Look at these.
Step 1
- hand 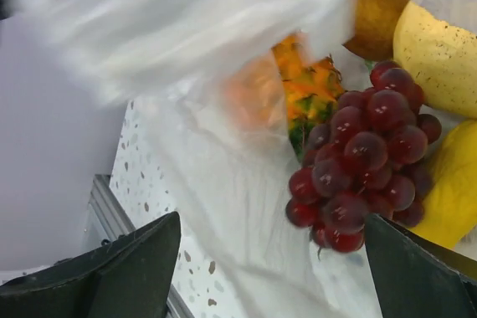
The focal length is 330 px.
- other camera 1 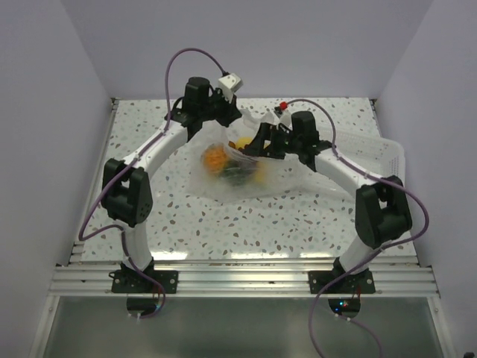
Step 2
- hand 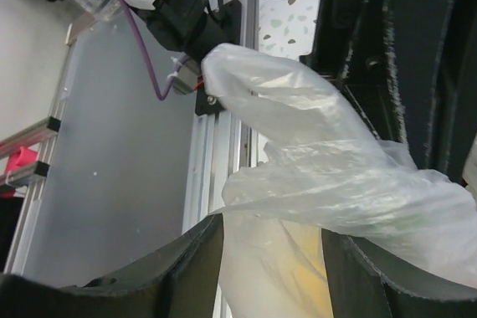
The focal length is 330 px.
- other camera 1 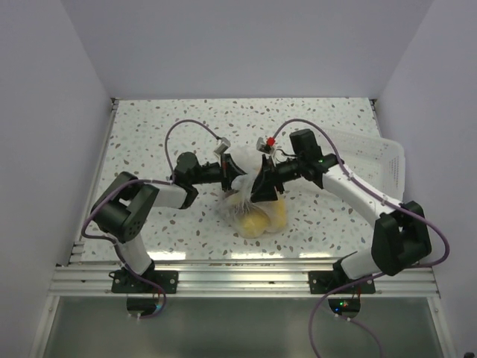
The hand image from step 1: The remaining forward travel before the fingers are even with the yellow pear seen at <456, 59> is 87 millimetres.
